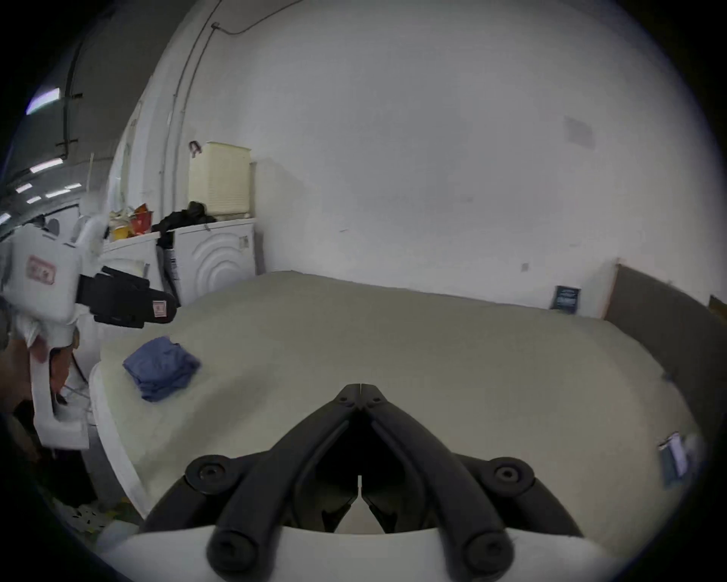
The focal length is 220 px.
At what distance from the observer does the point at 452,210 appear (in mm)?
939

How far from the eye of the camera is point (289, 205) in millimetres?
1213

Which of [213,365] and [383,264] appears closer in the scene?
[213,365]

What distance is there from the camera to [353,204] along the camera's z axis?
1088mm

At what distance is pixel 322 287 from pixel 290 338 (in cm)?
49.2

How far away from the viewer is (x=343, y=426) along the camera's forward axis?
0.236 feet

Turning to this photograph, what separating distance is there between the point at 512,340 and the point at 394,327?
0.41 meters

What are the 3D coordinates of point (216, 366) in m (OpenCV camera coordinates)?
(-0.360, 0.182, 0.426)

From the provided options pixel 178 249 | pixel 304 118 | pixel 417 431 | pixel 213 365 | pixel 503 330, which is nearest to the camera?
pixel 417 431

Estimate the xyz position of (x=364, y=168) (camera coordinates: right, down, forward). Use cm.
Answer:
(0.5, -64.4, 101.1)

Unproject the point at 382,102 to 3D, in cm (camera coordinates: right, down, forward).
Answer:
(10.2, -101.0, 85.8)

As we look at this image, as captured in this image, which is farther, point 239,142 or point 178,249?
point 239,142

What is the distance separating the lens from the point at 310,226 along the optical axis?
47.46 inches

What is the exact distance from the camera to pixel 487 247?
932mm

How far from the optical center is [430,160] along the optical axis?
2.946 ft

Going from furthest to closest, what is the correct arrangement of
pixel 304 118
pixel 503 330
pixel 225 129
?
pixel 225 129, pixel 304 118, pixel 503 330

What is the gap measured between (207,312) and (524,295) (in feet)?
4.80

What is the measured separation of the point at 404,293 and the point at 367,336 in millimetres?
477

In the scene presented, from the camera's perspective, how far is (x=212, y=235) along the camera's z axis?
0.99 meters

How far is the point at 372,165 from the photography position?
993 millimetres

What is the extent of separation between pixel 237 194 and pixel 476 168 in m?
1.44

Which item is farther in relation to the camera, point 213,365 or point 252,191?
point 252,191

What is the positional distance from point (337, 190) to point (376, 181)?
22.4 centimetres
